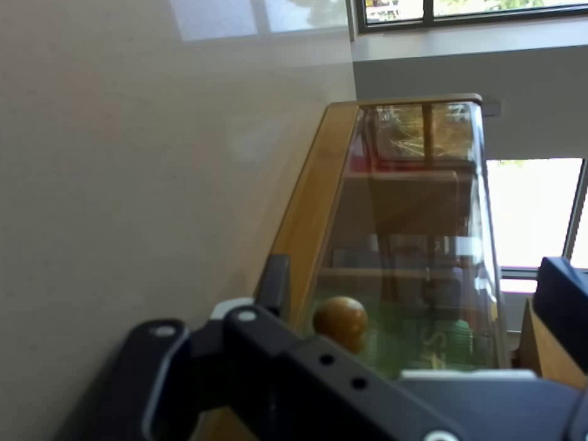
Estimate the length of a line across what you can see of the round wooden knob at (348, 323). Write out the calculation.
Physical size: about 1.9 cm
Edges: (318, 307), (365, 332)
Apparent size = sqrt((365 - 318)^2 + (332 - 307)^2) = 53 px
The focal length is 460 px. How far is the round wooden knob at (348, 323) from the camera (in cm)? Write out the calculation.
Depth = focal length * physical size / apparent size = 460 * 1.9 / 53 = 16.5 cm
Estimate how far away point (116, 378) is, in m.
0.092
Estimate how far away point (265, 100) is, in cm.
18.9
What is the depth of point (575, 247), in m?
2.868
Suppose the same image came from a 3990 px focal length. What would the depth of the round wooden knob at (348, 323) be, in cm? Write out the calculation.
Depth = focal length * physical size / apparent size = 3990 * 1.9 / 53 = 143.0 cm
